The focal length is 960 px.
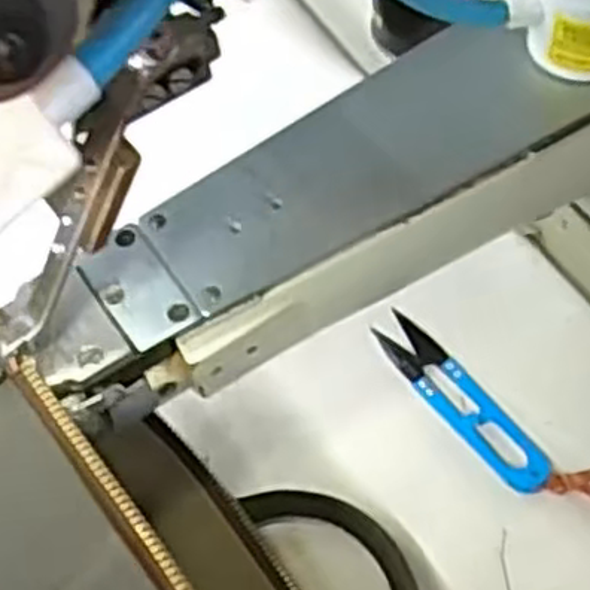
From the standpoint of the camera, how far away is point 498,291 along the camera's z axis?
0.43 m

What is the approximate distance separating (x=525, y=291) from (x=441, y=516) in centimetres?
11.3

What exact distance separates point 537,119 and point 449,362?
135mm

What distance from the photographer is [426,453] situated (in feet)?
1.30

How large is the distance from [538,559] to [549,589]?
0.01m

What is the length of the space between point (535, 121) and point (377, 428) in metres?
0.15

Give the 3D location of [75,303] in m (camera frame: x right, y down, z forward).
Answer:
(-0.064, 0.003, 0.285)

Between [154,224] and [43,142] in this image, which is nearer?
[43,142]

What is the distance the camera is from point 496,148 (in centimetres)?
30.6

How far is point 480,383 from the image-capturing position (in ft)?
1.36

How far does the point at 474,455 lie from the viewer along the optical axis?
1.286ft

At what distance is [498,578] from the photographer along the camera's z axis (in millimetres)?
365

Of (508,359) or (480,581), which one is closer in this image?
(480,581)

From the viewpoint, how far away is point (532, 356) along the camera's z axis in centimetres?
41.5

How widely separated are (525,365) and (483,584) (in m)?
0.10

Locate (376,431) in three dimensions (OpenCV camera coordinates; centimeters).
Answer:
(3.5, 5.8, 40.8)

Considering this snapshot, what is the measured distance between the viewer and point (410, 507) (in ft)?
1.26

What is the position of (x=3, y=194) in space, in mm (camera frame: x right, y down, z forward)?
(-51, -18, 176)

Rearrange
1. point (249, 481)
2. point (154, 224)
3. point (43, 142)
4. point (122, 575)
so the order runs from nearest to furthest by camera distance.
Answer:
point (43, 142) → point (122, 575) → point (154, 224) → point (249, 481)

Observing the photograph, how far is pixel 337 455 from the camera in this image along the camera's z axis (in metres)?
0.41

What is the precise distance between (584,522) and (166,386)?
184mm

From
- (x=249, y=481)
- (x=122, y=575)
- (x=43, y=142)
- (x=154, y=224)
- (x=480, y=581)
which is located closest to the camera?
(x=43, y=142)

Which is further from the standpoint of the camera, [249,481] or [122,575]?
[249,481]
